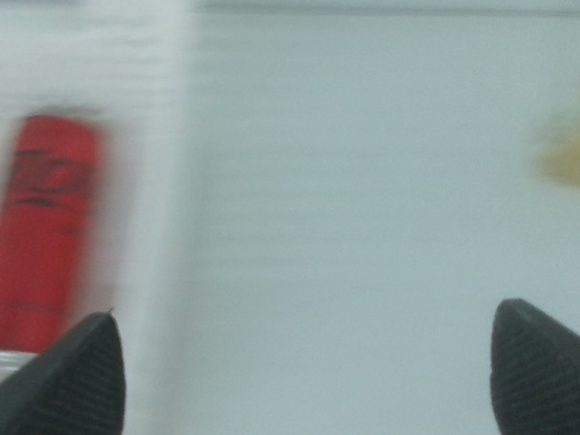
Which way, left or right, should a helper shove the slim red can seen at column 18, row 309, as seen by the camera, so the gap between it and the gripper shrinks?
Right.
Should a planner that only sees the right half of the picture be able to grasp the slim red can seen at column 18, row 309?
No.
